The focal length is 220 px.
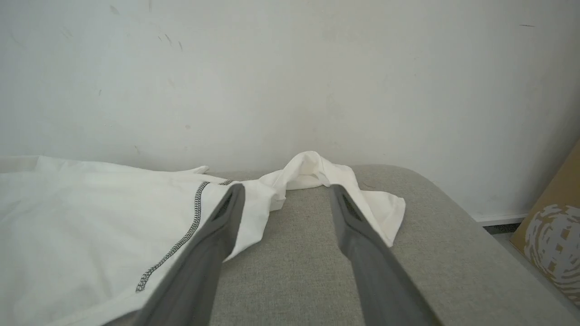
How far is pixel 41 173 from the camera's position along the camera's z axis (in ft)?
1.18

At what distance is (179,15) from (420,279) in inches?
19.14

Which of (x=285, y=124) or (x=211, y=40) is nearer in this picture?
(x=211, y=40)

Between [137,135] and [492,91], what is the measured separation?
754 mm

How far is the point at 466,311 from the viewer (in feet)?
0.58

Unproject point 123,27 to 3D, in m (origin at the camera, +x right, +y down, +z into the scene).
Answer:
(-0.277, -0.227, 0.362)

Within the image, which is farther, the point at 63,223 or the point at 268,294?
the point at 63,223

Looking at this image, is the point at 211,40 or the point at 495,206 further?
the point at 495,206

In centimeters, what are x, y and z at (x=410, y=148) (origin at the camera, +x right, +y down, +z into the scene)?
(28.2, -3.4, 51.1)

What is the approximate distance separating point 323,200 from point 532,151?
623 mm

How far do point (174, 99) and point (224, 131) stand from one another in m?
0.11

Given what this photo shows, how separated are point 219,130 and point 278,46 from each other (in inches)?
7.97

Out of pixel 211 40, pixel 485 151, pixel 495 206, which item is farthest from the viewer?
pixel 495 206

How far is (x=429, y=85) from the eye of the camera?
1.438ft

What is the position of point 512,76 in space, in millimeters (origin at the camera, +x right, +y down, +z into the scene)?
(463, -178, 436)

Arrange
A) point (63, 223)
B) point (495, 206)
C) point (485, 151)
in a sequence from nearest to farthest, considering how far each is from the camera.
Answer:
point (63, 223) < point (485, 151) < point (495, 206)

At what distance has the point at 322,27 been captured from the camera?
377 mm

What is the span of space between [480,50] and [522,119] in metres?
0.22

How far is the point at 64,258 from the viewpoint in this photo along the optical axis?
0.21 meters

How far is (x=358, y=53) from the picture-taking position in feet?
1.32

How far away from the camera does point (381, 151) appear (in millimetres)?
512

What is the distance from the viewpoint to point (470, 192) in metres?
0.59

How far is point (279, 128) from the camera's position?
0.47m
